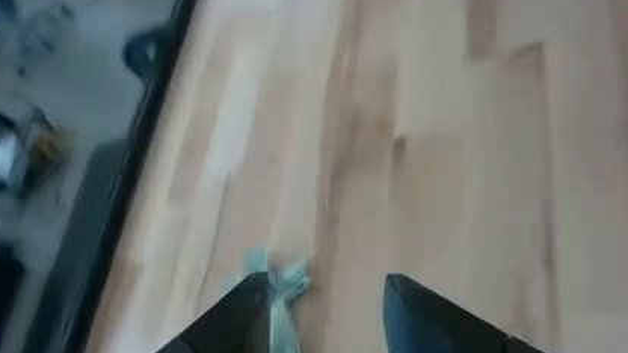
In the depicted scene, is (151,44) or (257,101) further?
(151,44)

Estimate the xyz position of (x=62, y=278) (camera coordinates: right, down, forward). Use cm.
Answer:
(-112.2, 45.3, 208.4)

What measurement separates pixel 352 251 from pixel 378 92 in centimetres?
11.4

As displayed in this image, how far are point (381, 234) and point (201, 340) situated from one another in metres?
0.219

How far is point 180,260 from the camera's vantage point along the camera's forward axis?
1.231ft

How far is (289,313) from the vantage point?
0.942ft

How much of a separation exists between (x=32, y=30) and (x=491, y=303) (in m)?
4.452

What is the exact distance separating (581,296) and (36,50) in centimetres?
437.8

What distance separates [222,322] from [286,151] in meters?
0.290

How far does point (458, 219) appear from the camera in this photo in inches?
10.28

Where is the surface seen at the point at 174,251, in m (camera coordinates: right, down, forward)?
(-0.113, 0.060, 0.385)

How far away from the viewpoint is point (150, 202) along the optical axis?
438 millimetres

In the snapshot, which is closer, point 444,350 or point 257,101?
point 444,350

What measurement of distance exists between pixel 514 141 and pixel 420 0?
143 mm

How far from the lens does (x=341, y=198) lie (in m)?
0.312

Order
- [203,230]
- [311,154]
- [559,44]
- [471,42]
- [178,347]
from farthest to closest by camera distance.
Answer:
[203,230] > [311,154] > [471,42] > [559,44] > [178,347]

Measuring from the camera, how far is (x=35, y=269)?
2.273 meters

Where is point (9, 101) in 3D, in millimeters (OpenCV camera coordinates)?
(-2084, -514, 3247)

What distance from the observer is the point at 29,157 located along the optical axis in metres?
2.838

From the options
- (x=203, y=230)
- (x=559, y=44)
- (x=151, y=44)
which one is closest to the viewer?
(x=559, y=44)

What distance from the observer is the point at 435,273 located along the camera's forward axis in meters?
0.253

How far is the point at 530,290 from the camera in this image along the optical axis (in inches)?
8.82
